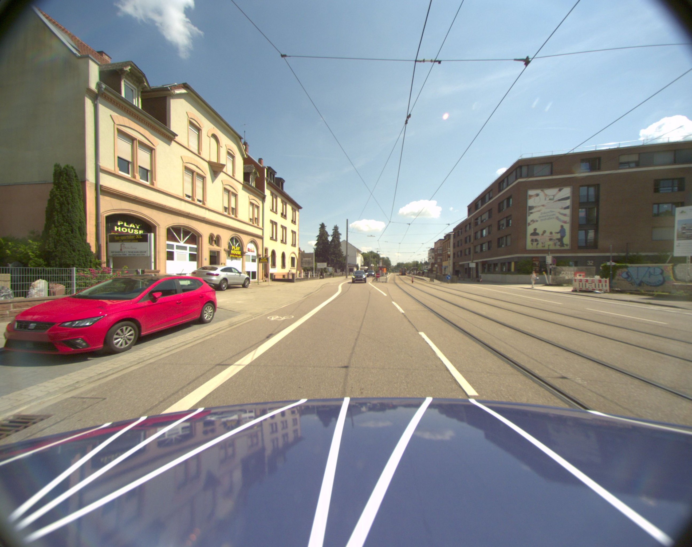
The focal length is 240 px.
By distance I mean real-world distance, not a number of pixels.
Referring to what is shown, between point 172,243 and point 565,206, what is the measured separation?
44368mm

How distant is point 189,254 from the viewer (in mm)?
16807

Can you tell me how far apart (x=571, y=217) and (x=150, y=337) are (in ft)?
146

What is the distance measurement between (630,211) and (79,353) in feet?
161

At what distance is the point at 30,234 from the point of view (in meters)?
10.5

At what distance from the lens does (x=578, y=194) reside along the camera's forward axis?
32.1 meters

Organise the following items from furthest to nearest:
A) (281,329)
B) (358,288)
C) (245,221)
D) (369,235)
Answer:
(369,235) > (245,221) > (358,288) > (281,329)

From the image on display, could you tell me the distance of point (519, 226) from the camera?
34113 millimetres

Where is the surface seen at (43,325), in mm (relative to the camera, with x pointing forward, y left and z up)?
(4120, 5144, -844)

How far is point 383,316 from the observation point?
864cm

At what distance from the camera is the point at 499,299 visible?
1370 cm

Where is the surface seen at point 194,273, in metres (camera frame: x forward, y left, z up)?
(14.56, 9.16, 0.19)

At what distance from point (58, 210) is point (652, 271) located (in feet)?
108

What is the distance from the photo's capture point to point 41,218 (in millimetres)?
10626

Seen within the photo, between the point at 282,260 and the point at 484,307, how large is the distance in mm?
25454

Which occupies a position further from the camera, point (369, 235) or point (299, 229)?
point (369, 235)

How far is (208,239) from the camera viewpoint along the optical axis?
703 inches

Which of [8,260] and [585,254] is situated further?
[585,254]

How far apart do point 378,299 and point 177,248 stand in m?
13.0

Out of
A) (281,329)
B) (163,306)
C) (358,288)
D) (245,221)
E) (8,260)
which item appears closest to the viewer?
(163,306)

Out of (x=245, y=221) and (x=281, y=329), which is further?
(x=245, y=221)

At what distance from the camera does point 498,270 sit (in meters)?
40.8

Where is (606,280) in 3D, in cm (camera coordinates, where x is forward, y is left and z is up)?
(1733, -1852, -30)
